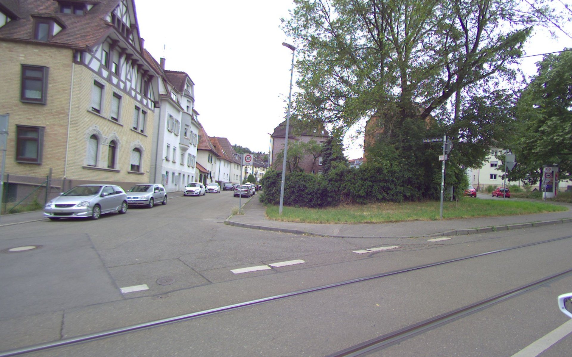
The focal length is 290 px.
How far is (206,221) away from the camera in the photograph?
12.3 metres

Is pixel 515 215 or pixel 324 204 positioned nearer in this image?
pixel 515 215

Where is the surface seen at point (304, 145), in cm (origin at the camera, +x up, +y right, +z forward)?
(650, 310, 5604)

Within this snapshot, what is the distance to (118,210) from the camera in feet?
47.1

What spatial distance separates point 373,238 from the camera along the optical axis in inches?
323

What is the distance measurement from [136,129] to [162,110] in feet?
22.5

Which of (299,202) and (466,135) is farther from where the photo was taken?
(299,202)

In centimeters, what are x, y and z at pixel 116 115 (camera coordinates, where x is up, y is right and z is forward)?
(444, -1221, 2090)

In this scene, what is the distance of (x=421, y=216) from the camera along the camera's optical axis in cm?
1115

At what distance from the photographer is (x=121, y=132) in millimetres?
21436

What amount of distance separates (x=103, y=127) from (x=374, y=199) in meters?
17.7

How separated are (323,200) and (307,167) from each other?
4578 cm

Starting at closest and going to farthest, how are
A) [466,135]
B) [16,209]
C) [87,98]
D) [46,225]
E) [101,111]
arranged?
[46,225], [16,209], [466,135], [87,98], [101,111]

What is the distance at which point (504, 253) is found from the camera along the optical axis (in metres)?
6.56

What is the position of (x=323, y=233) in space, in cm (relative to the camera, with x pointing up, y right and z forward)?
(-153, 108, 889)

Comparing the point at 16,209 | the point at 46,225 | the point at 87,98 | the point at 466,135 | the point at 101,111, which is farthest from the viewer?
the point at 101,111

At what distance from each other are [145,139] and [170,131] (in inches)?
265

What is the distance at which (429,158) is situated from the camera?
16.7m

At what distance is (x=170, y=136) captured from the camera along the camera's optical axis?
32248 mm

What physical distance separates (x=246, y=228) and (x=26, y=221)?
27.1 feet

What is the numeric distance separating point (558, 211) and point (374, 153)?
10097mm

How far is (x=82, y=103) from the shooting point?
16787 millimetres
